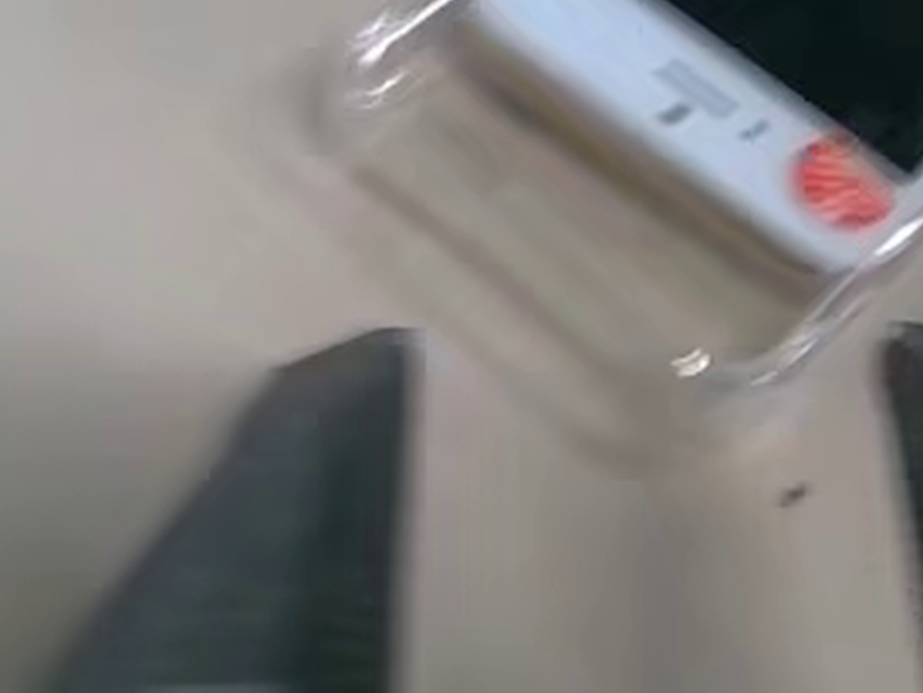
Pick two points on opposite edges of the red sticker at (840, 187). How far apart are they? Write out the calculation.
True size ≈ 1.1 cm
Opposite edges: (805, 149), (874, 224)
Size in the image = √((874 - 805)² + (224 - 149)²) = 102 px
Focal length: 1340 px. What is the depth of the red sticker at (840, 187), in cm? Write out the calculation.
Distance from the camera = focal length · true size / size in the image = 1340 · 1.1 / 102 = 14.5 cm
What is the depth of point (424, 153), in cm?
14.8
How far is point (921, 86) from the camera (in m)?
0.152
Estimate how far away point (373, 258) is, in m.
0.139
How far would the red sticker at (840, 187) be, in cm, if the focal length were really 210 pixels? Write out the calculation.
Distance from the camera = focal length · true size / size in the image = 210 · 1.1 / 102 = 2.3 cm
